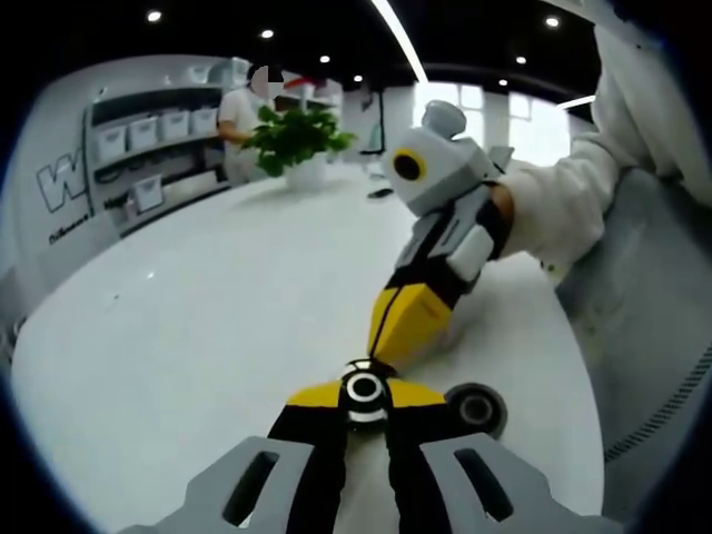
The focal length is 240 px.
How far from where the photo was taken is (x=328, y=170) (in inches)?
49.33

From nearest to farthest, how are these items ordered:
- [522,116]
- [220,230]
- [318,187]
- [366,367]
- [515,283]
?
[366,367], [515,283], [220,230], [318,187], [522,116]

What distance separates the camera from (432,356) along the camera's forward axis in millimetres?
161

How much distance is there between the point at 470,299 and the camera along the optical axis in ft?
0.712

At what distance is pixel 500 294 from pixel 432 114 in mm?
187

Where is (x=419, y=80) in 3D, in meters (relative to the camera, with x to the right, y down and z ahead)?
(1.232, -4.000, 3.615)

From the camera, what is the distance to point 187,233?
0.460m

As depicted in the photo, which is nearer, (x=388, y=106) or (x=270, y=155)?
(x=270, y=155)

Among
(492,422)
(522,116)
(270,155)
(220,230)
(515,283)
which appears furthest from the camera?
(522,116)

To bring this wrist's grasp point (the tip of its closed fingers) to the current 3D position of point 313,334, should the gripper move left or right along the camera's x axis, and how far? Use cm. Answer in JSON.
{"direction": "left", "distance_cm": 4.2}

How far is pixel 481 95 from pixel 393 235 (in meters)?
5.508

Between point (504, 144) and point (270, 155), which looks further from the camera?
point (504, 144)

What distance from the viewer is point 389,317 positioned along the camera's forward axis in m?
0.130

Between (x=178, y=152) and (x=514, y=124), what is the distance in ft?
19.397

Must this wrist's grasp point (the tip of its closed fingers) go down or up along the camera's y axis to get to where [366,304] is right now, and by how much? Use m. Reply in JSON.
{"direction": "up", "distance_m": 0.029}

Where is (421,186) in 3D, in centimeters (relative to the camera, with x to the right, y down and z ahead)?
(4.7, -6.7, 17.2)

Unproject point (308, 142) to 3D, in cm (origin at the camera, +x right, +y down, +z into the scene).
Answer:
(-15.5, -38.8, 62.1)

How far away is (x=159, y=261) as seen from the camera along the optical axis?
0.326 meters

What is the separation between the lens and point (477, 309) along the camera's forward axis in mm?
202

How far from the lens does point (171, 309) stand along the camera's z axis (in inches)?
8.21

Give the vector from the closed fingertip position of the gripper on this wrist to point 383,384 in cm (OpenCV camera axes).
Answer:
(0.9, 0.3, 0.5)

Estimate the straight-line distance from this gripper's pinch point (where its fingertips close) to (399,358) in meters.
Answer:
0.024

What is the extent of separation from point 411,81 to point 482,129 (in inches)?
73.26

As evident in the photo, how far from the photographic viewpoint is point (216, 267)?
0.295m

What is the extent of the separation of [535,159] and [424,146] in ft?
18.923

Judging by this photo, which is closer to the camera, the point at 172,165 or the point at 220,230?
the point at 220,230

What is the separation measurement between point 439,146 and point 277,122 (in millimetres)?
682
